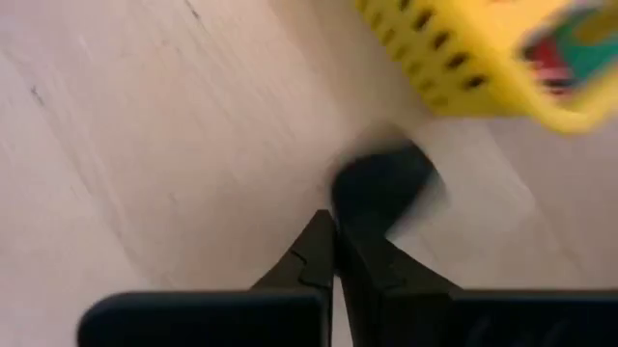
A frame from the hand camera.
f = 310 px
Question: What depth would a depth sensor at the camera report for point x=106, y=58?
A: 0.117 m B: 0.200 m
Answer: A: 0.117 m

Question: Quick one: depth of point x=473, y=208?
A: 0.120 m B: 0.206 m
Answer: A: 0.120 m

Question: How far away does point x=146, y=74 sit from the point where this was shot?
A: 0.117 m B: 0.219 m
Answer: A: 0.117 m

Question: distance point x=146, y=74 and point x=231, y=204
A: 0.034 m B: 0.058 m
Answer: B: 0.058 m

